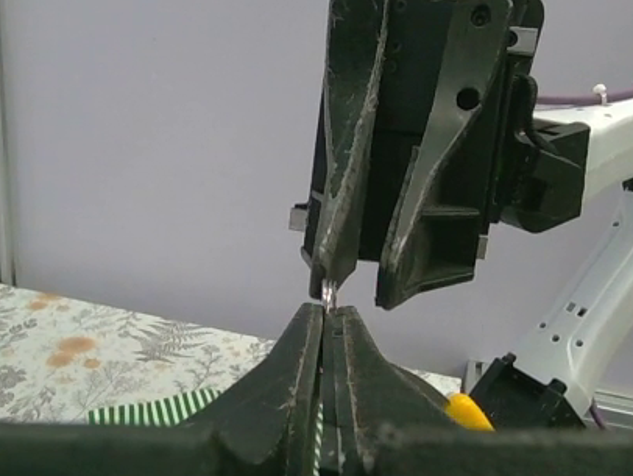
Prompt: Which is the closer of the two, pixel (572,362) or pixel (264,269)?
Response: Pixel (572,362).

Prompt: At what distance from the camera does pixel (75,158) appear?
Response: 90.2cm.

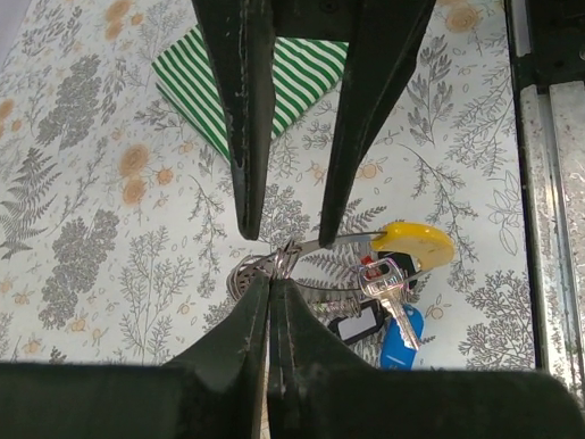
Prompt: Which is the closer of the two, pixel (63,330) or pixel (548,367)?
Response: Pixel (548,367).

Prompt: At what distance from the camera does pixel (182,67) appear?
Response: 47.3cm.

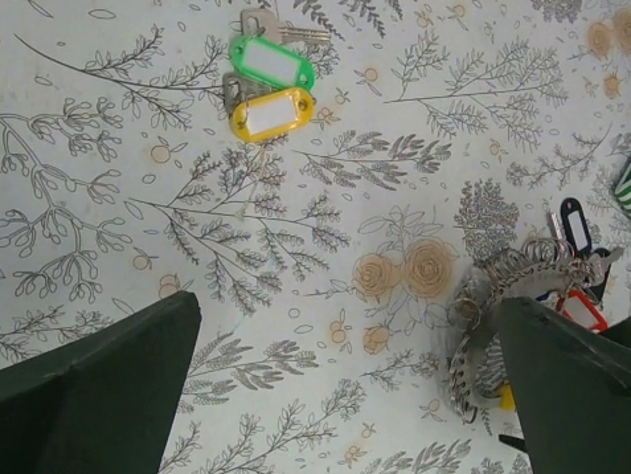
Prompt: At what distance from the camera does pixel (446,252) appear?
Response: 33.7cm.

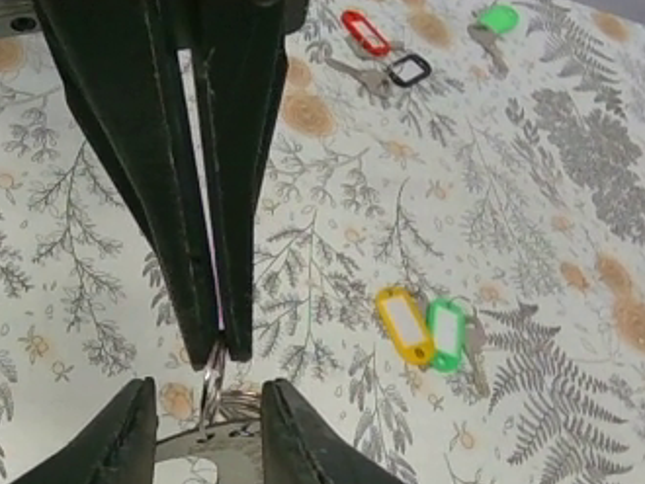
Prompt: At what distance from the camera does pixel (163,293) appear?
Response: 38.2cm.

